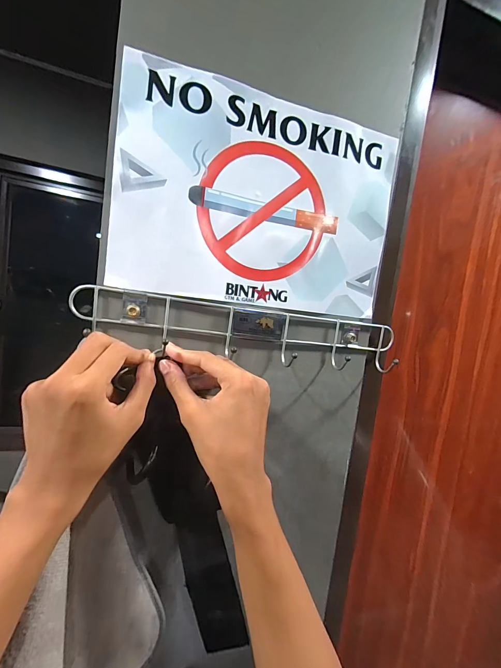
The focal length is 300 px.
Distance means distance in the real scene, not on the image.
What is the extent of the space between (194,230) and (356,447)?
1.105ft

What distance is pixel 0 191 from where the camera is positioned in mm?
1165

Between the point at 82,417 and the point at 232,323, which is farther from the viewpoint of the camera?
the point at 232,323

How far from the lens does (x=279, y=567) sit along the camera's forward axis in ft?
0.81

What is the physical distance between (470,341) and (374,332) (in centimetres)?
24.1

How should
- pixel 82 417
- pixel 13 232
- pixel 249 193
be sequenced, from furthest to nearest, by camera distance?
pixel 13 232
pixel 249 193
pixel 82 417

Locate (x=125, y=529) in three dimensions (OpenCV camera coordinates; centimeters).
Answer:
(-12.0, 18.8, 29.2)

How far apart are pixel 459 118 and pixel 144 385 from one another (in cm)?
58.1

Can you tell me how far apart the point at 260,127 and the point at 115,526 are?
41.2 centimetres

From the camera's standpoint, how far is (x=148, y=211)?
0.941 feet

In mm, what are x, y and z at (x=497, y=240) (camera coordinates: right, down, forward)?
(397, -150, 489)

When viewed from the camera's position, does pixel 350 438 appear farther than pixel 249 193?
Yes

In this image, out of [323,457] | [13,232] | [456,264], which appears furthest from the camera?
[13,232]

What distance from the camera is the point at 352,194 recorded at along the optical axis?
0.34m

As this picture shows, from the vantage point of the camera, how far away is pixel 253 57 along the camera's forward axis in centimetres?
52.3

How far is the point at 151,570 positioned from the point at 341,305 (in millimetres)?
362

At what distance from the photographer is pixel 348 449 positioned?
15.24 inches

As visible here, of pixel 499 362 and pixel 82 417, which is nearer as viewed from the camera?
pixel 82 417

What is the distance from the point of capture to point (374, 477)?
49.2 centimetres

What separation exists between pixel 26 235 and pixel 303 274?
137.6 cm

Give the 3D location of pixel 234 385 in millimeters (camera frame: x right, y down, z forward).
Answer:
(-14, 43, 259)

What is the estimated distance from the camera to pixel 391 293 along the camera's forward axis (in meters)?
0.39

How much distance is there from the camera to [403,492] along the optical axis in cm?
50.2
